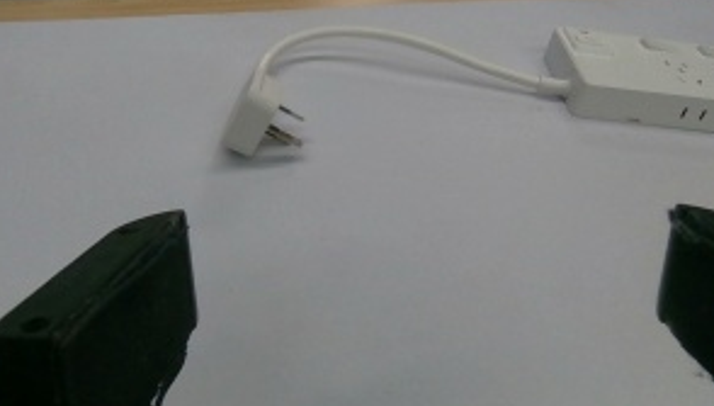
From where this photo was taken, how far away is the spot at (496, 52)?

approximately 397 mm

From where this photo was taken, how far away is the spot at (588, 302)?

approximately 220 mm

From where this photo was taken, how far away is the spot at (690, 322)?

approximately 85 mm

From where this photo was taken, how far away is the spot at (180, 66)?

approximately 338 mm

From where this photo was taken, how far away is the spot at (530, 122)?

approximately 326 mm

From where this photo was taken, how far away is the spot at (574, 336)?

approximately 206 mm

